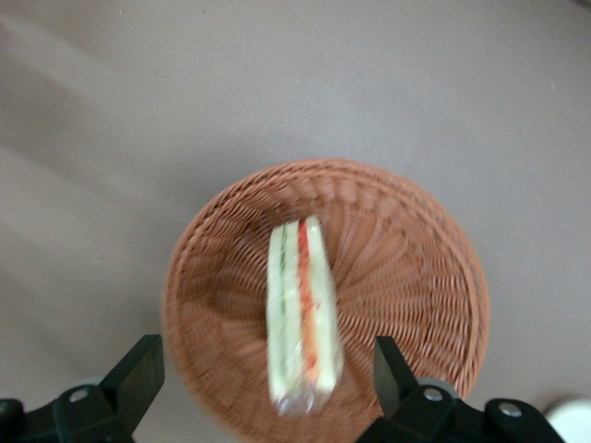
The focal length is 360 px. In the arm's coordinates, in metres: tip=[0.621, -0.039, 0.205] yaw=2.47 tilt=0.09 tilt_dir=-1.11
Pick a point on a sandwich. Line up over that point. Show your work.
Sandwich: pixel (301, 309)
Spot straight below the gripper: (295, 268)
Error right in the image ≈ 0.005 m
Error up in the image ≈ -0.028 m
Image right, in the arm's axes = (cos(yaw), sin(yaw)) = (cos(2.47), sin(2.47)) = (-0.783, 0.622)
Image up, in the arm's axes = (-sin(yaw), cos(yaw)) = (-0.622, -0.783)
Move = error right × image right + error up × image up = 0.005 × (-0.783, 0.622) + (-0.028) × (-0.622, -0.783) = (0.014, 0.025) m
Target = tip + move = (0.621, -0.039) + (0.014, 0.025) = (0.635, -0.014) m
Length of the move = √(0.014² + 0.025²) = 0.029 m
Lined up before the move (within 0.02 m)? 0.029 ≥ 0.02, so no
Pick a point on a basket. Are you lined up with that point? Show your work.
Basket: pixel (406, 268)
Spot straight below the gripper: (295, 268)
Error right in the image ≈ 0.104 m
Error up in the image ≈ -0.013 m
Image right, in the arm's axes = (cos(yaw), sin(yaw)) = (cos(2.47), sin(2.47)) = (-0.783, 0.622)
Image up, in the arm's axes = (-sin(yaw), cos(yaw)) = (-0.622, -0.783)
Move = error right × image right + error up × image up = 0.104 × (-0.783, 0.622) + (-0.013) × (-0.622, -0.783) = (-0.073, 0.075) m
Target = tip + move = (0.621, -0.039) + (-0.073, 0.075) = (0.548, 0.036) m
Length of the move = √((-0.073)² + 0.075²) = 0.105 m
Lined up (within 0.02 m)? 0.105 ≥ 0.02, so no
